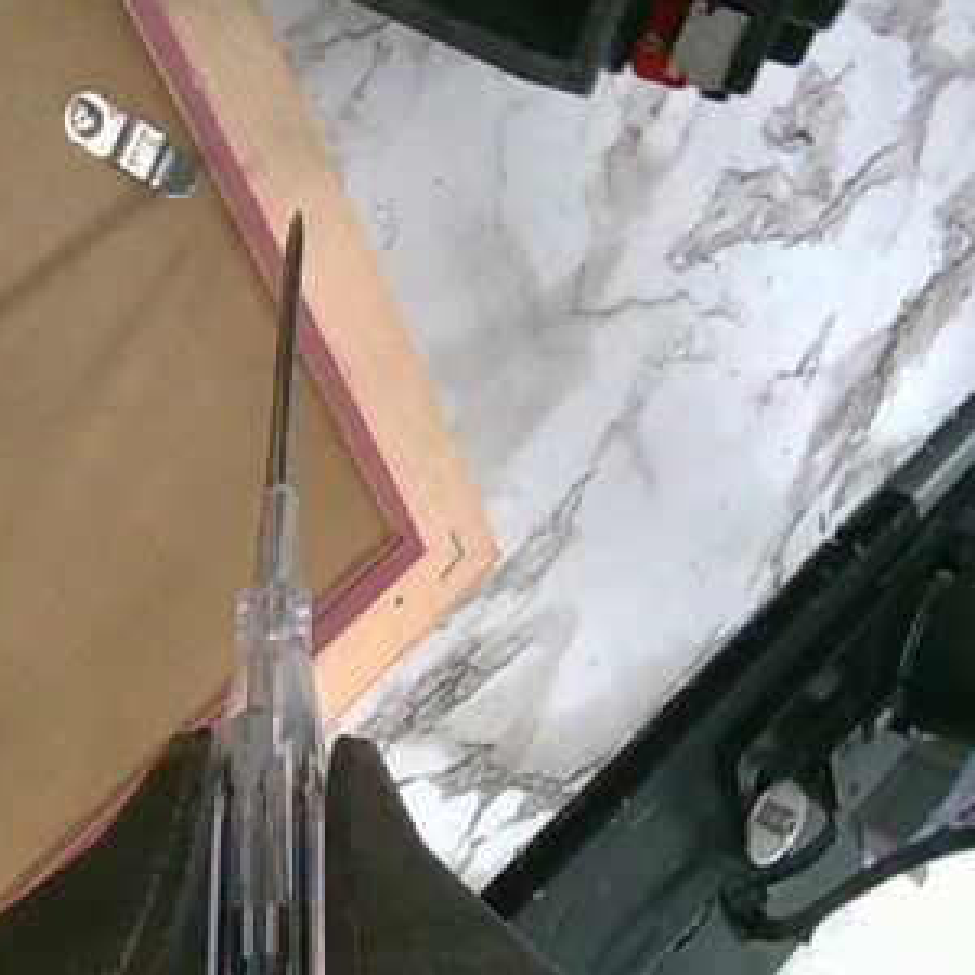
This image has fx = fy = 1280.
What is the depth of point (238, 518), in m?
0.228
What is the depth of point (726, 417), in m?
0.325
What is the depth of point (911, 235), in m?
0.352
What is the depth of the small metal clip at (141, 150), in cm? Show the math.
Actual size ~ 2.3 cm
Edge pixels: (65, 106), (194, 181)
Size in the image = sqrt((194 - 65)**2 + (181 - 106)**2) = 149 px
Distance from the camera = focal length * actual size / size in the image = 1280 * 2.3 / 149 = 19.8 cm
